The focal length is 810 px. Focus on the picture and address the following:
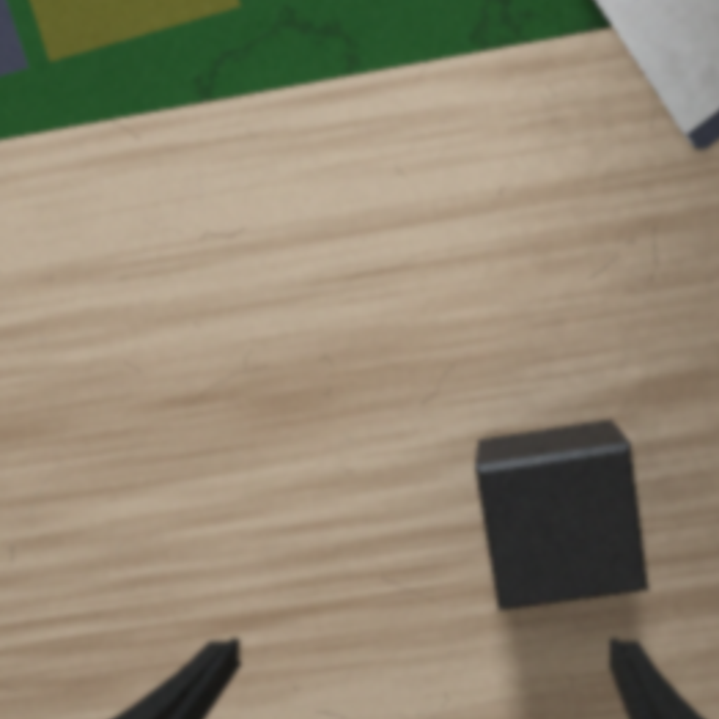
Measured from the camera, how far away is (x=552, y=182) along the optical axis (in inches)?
8.42

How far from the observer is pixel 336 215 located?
0.225 metres

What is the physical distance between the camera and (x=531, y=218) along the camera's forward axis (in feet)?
0.708

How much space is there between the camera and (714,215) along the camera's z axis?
0.680ft

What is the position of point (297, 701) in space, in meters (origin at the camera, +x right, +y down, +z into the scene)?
(-0.018, 0.103, 0.240)

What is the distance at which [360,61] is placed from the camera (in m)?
0.222

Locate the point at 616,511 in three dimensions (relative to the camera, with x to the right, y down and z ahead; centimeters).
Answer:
(6.0, 3.5, 18.2)

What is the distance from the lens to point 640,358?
0.701 ft

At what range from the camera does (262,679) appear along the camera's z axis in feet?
0.790

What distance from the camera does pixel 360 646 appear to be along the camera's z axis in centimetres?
23.5

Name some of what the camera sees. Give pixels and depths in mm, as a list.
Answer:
- block (561, 514): 184 mm
